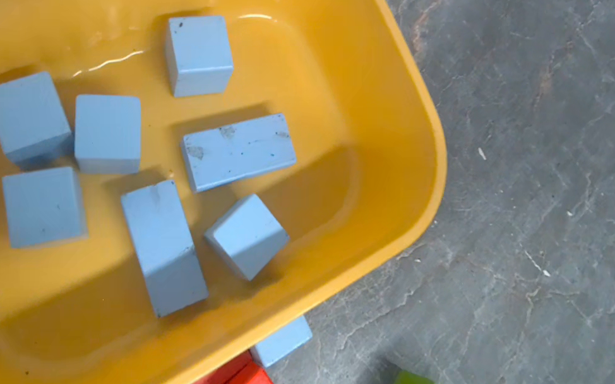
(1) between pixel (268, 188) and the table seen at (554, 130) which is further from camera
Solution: table seen at (554, 130)
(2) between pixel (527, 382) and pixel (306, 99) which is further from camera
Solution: pixel (527, 382)
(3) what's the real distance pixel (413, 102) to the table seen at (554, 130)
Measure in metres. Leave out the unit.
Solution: 0.182
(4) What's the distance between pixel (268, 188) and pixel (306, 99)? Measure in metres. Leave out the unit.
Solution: 0.059
